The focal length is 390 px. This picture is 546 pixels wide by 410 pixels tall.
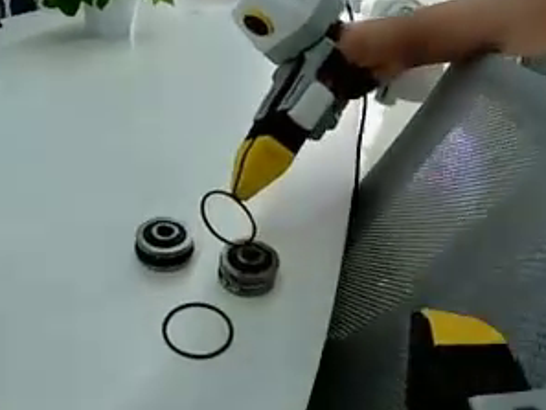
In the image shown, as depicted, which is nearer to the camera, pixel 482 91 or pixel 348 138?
pixel 482 91

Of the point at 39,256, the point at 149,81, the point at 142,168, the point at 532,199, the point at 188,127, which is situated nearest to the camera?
the point at 532,199

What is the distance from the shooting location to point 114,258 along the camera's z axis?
272 millimetres

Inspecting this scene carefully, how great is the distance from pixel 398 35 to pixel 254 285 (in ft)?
0.76

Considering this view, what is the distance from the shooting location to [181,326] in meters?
0.23

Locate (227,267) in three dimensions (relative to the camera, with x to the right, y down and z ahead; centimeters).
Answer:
(-3.0, 4.3, 26.3)

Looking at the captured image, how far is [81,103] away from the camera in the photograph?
1.589 ft

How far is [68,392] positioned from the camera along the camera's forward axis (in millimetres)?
179

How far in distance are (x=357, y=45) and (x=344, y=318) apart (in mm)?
215

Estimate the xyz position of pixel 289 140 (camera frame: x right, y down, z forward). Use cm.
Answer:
(1.2, -4.4, 26.7)

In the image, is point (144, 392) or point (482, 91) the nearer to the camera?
point (144, 392)

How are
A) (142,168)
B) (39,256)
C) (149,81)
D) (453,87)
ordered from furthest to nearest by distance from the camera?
1. (149,81)
2. (142,168)
3. (453,87)
4. (39,256)

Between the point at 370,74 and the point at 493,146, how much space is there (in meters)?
0.13

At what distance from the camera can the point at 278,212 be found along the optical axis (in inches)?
13.80

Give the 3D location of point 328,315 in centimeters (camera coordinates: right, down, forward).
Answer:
(3.9, 7.7, 26.2)

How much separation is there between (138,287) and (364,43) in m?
0.26

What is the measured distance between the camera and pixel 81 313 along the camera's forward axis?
22.5cm

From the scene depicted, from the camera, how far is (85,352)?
7.99 inches

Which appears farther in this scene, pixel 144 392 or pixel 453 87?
pixel 453 87

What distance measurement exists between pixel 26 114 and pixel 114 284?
334 mm

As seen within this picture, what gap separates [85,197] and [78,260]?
0.08 m

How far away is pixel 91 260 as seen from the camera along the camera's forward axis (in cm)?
26.4

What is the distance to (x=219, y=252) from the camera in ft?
0.98
